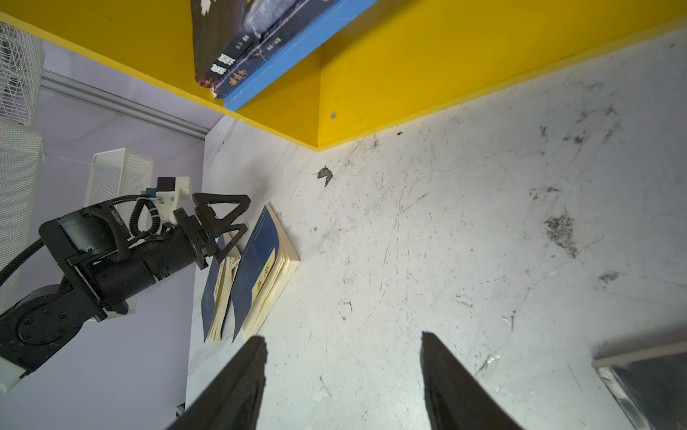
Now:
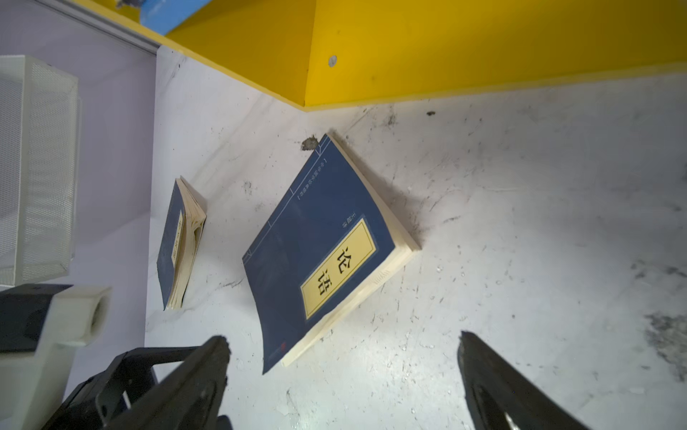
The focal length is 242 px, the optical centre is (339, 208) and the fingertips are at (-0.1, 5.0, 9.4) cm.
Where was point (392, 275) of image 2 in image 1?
[390, 248]
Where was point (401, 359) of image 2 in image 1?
[404, 311]
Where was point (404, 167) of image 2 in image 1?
[388, 171]
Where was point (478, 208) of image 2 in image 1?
[437, 184]
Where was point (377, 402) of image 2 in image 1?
[392, 355]
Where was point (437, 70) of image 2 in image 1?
[397, 106]
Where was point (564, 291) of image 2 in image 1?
[497, 222]
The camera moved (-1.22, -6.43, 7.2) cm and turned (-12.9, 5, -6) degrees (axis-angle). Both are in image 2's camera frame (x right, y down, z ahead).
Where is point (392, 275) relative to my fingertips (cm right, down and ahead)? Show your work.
Match in image 1: (390, 248)
Lens distortion: small
Without the rotation = (390, 248) rotated by (12.9, -5, 6) degrees = (366, 197)
Shift in y = 197 − 275 = -78 px
Pixels from centre = 197 − 208 = -11 px
Depth = (focal length × move down − pixels from centre × move ahead) ÷ shift = (242 × (-6.43) − (-11) × 7.2) ÷ (-78) = (-1556.06 − (-79.2)) ÷ (-78) = -1476.86 ÷ (-78) = 18.9 cm
Right of the camera ≈ 4.2 cm
Down from the camera ≈ 5.0 cm
From the fingertips = (right, down, depth) − fingertips = (4.2, 5.0, 18.9) − (-0.1, 5.0, 9.4) = (4.3, 0.0, 9.5) cm
Is that point where the fingertips would close? no
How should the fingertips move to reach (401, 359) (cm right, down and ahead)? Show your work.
Match in image 1: (404, 311)
Lens distortion: small
Without the rotation = (404, 311) rotated by (12.9, -5, 6) degrees = (371, 255)
Shift in y = 255 − 359 = -104 px
Pixels from centre = 255 − 208 = 47 px
Depth = (focal length × move down − pixels from centre × move ahead) ÷ shift = (242 × (-6.43) − 47 × 7.2) ÷ (-104) = (-1556.06 − 338.4) ÷ (-104) = -1894.46 ÷ (-104) = 18.2 cm
Right of the camera ≈ 4.7 cm
Down from the camera ≈ 10.6 cm
From the fingertips = (right, down, depth) − fingertips = (4.7, 10.6, 18.2) − (-0.1, 5.0, 9.4) = (4.8, 5.6, 8.8) cm
Is that point where the fingertips would close? no
